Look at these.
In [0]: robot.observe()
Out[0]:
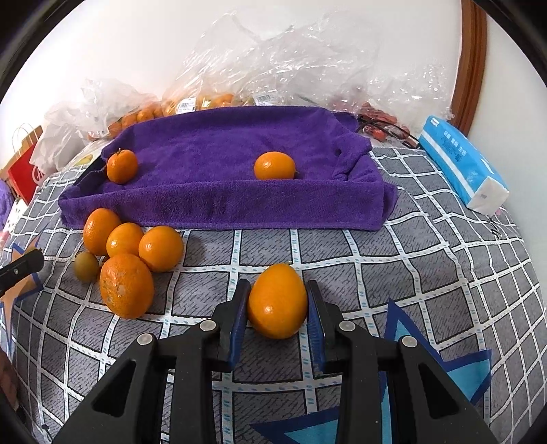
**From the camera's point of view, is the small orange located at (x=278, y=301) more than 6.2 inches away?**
No

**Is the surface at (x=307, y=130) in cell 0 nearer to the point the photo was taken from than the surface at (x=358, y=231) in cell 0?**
No

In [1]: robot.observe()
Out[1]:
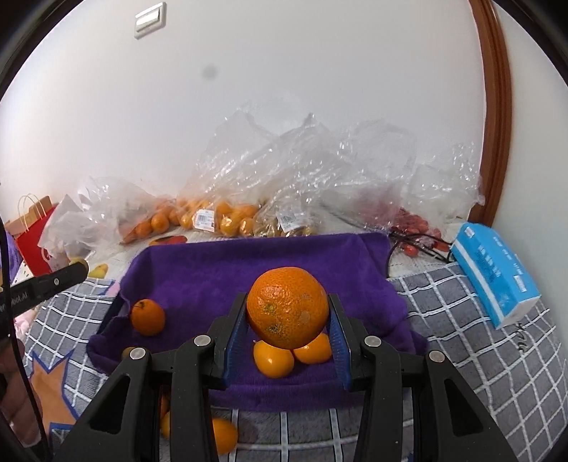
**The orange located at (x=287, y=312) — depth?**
Roughly 3.7 inches

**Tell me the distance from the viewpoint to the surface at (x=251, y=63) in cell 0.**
Roughly 11.9 inches

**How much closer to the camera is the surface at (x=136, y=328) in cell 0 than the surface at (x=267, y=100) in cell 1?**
10.6 inches

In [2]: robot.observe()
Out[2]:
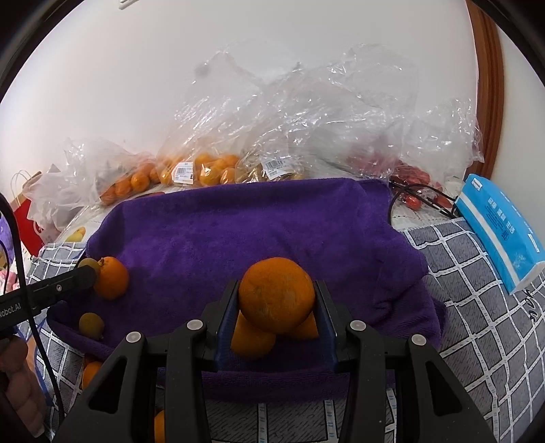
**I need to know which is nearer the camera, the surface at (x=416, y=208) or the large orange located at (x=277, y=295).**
The large orange located at (x=277, y=295)

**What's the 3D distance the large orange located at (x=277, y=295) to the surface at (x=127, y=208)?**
Roughly 10.2 inches

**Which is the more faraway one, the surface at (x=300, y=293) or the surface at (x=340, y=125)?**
The surface at (x=340, y=125)

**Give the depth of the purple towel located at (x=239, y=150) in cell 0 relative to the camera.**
Roughly 9.2 inches

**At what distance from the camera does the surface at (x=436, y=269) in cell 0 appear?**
Roughly 4.9 inches

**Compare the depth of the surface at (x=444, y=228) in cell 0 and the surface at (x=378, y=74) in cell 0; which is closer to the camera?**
The surface at (x=444, y=228) in cell 0

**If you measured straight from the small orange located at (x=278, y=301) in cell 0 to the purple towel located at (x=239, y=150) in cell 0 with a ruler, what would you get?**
Roughly 7.7 inches

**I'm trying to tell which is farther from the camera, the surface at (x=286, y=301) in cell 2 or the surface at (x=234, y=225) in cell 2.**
The surface at (x=234, y=225) in cell 2

